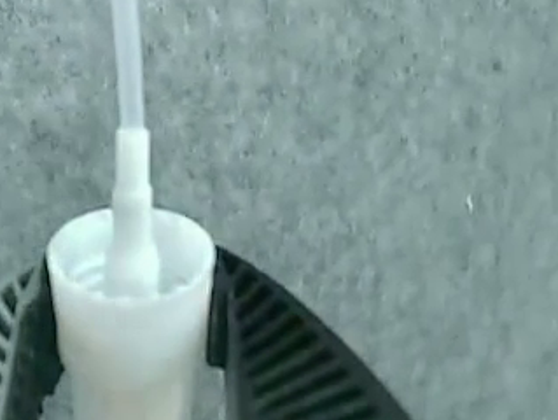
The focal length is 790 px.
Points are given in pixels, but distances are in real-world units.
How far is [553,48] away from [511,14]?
2.8cm

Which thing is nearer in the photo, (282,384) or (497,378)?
(282,384)

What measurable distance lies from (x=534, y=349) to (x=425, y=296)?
0.224 feet

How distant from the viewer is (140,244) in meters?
0.121

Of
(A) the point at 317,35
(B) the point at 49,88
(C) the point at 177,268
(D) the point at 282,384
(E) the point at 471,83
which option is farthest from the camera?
(E) the point at 471,83

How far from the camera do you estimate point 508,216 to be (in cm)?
31.1

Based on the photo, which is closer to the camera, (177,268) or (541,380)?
(177,268)

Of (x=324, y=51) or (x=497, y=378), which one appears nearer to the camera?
(x=324, y=51)

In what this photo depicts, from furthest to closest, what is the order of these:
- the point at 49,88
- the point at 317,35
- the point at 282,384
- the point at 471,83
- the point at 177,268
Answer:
1. the point at 471,83
2. the point at 317,35
3. the point at 49,88
4. the point at 177,268
5. the point at 282,384

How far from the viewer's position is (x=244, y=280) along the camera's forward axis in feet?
0.419

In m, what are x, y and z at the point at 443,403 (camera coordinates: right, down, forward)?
(0.058, 0.069, 0.296)

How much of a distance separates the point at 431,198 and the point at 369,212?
29 mm

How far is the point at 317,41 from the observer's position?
0.812 feet

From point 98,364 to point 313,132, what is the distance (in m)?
0.142

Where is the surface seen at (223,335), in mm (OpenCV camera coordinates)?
(-9, 20, 124)

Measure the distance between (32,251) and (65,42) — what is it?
54mm

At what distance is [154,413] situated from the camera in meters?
0.129

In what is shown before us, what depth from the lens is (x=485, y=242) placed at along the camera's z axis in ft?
0.996

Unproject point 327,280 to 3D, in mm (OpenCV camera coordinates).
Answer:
(15, 23, 257)

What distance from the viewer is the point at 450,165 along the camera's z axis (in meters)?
0.289

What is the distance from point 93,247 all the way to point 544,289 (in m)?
0.244

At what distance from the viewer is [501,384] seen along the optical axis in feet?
1.038

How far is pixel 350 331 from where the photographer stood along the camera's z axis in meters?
0.265
